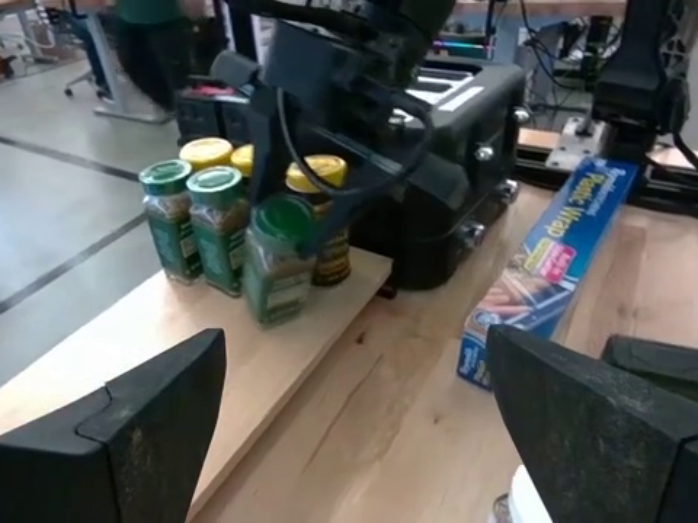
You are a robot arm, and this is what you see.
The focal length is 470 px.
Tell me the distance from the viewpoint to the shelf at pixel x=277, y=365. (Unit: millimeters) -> 355 millimeters
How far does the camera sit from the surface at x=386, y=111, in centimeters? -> 28.2 centimeters
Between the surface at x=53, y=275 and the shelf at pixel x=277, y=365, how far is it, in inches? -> 78.6 inches
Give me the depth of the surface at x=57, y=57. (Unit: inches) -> 192.4 inches
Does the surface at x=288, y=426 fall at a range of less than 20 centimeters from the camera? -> No
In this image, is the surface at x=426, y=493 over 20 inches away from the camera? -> No
